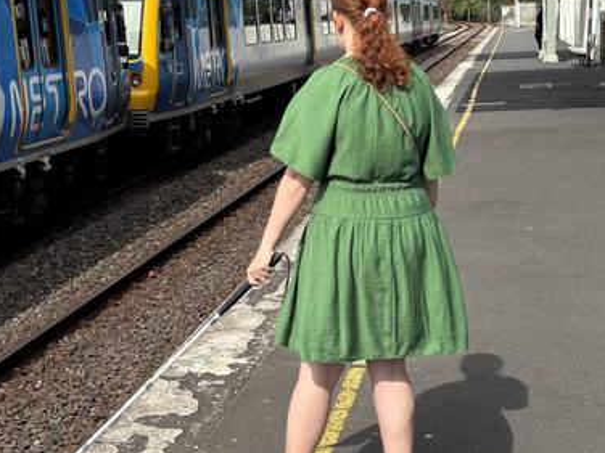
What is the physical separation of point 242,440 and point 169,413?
57cm

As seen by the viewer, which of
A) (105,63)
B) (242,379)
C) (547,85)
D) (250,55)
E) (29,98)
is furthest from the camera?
(547,85)

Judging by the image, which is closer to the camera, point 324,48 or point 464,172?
point 464,172

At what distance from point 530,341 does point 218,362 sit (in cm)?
168

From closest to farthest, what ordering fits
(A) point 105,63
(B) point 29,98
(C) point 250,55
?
(B) point 29,98 → (A) point 105,63 → (C) point 250,55

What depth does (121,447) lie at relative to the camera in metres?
4.75

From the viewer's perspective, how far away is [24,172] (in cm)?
989

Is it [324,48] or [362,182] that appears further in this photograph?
[324,48]

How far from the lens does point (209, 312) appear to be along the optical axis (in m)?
7.60

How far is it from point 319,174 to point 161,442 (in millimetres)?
1757

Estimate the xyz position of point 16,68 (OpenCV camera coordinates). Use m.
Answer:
(-2.41, -1.34, 9.04)

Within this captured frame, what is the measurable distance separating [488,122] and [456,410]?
1192 centimetres

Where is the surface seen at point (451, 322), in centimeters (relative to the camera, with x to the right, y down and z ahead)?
(50, 32, 376)

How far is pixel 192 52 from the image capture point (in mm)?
14912

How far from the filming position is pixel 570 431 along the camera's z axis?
473cm

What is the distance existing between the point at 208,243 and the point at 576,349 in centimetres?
474

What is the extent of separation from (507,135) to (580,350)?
30.7ft

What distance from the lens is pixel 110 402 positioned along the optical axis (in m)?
5.90

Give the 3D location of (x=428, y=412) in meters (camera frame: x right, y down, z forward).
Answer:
(0.56, 0.83, 4.96)

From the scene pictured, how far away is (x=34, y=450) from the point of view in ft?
17.1

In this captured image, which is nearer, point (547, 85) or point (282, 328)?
point (282, 328)

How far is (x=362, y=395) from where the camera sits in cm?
514

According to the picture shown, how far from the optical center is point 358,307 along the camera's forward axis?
3648 mm
